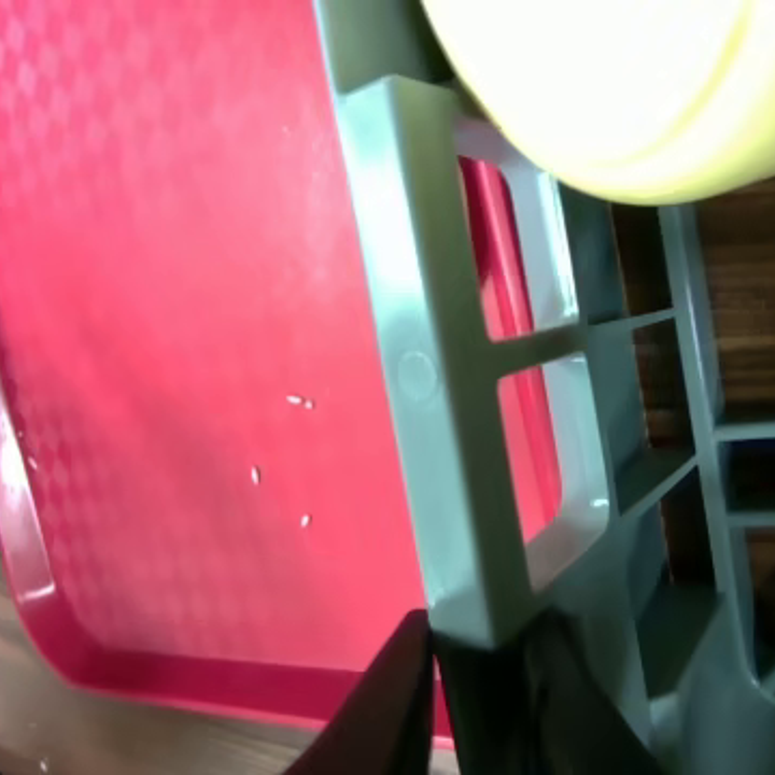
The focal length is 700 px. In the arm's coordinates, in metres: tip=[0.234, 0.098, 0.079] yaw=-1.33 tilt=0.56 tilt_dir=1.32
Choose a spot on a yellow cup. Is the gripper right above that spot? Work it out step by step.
Yellow cup: at (765, 87)
Spot straight below the gripper: (475, 642)
Gap right in the image ≈ 0.033 m
Gap up in the image ≈ 0.065 m
Image right, in the arm's axes = (cos(yaw), sin(yaw)) = (cos(-1.33), sin(-1.33)) = (0.238, -0.971)
Image up, in the arm's axes = (-sin(yaw), cos(yaw)) = (0.971, 0.238)
Move = gap right × image right + gap up × image up = 0.033 × (0.238, -0.971) + 0.065 × (0.971, 0.238) = (0.071, -0.017) m
Target = tip + move = (0.234, 0.098) + (0.071, -0.017) = (0.305, 0.081) m
Distance to move = √(0.071² + (-0.017)²) = 0.073 m
Lined up (within 0.02 m)? 0.073 ≥ 0.02, so no
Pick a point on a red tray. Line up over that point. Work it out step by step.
Red tray: at (119, 326)
Spot straight below the gripper: (475, 642)
Gap right in the image ≈ -0.211 m
Gap up in the image ≈ 0.027 m
Image right, in the arm's axes = (cos(yaw), sin(yaw)) = (cos(-1.33), sin(-1.33)) = (0.238, -0.971)
Image up, in the arm's axes = (-sin(yaw), cos(yaw)) = (0.971, 0.238)
Move = gap right × image right + gap up × image up = -0.211 × (0.238, -0.971) + 0.027 × (0.971, 0.238) = (-0.024, 0.211) m
Target = tip + move = (0.234, 0.098) + (-0.024, 0.211) = (0.210, 0.309) m
Distance to move = √((-0.024)² + 0.211²) = 0.212 m
Already lined up (within 0.02 m)? 0.212 ≥ 0.02, so no
